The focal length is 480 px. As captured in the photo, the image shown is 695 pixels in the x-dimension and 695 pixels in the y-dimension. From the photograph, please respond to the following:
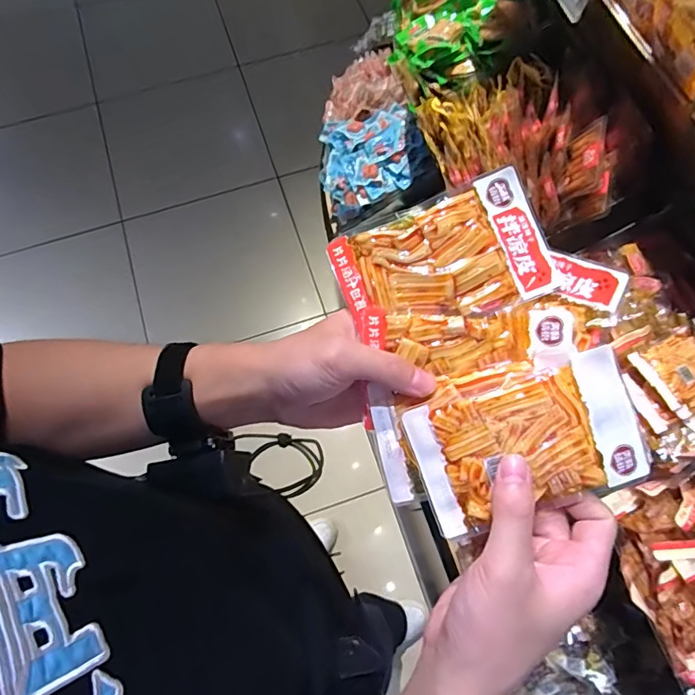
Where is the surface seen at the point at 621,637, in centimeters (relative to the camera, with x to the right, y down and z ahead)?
(42.1, 44.5, 74.0)

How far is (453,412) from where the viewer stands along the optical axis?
0.28 metres

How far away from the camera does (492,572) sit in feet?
0.80

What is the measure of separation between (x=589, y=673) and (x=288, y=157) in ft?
7.24

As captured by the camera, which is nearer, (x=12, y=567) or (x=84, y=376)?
(x=12, y=567)

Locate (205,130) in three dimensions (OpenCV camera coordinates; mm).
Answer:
(-616, -940, 2088)

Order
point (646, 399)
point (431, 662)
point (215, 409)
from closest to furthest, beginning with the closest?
1. point (431, 662)
2. point (215, 409)
3. point (646, 399)

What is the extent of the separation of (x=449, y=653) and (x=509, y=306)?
0.19 m

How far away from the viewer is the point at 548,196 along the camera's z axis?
66.0cm

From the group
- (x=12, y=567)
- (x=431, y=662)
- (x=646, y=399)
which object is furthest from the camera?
(x=646, y=399)

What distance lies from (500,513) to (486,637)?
5.9 cm

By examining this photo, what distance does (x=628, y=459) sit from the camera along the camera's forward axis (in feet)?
0.89

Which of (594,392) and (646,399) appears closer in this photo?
(594,392)

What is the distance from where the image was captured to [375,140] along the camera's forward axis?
100.5 cm

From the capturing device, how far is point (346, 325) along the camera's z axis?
300 millimetres

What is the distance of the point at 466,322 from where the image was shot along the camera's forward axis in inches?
11.35

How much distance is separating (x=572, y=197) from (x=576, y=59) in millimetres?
249

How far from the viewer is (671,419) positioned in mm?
554

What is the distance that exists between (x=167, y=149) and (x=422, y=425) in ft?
7.24

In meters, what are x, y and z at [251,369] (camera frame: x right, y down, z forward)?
(-0.060, 0.014, 0.302)

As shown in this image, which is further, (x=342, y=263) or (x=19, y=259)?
(x=19, y=259)

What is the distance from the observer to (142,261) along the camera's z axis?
181.1 centimetres
